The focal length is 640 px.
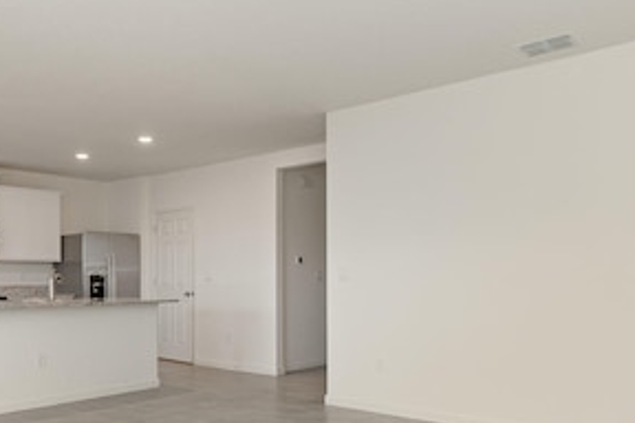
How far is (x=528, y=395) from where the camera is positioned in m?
4.80

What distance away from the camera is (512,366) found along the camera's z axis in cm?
490

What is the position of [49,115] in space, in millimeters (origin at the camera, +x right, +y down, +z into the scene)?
(-2559, -891, 6032)

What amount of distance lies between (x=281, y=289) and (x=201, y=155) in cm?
195

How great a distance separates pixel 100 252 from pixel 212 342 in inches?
82.8

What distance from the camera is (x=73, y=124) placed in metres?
6.37

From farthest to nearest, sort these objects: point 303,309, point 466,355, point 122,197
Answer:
1. point 122,197
2. point 303,309
3. point 466,355

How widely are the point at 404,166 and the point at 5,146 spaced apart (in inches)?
186

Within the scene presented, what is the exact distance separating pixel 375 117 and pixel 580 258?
216 centimetres

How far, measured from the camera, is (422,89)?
555cm

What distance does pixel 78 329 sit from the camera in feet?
20.1

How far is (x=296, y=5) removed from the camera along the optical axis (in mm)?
3770

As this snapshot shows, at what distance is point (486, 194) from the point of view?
517 centimetres

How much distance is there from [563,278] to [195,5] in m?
3.13

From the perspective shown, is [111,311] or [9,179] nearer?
[111,311]

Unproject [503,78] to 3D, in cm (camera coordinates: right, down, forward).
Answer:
(140, -99, 515)

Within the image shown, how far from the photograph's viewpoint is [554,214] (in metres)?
4.83

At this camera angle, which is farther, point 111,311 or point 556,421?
point 111,311

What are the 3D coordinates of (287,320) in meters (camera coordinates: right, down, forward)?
(-0.40, 1.40, 7.96)

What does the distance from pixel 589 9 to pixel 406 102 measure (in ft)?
6.24

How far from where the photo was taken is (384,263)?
573cm

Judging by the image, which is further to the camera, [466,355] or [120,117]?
[120,117]

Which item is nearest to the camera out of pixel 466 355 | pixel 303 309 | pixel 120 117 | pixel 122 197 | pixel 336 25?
pixel 336 25
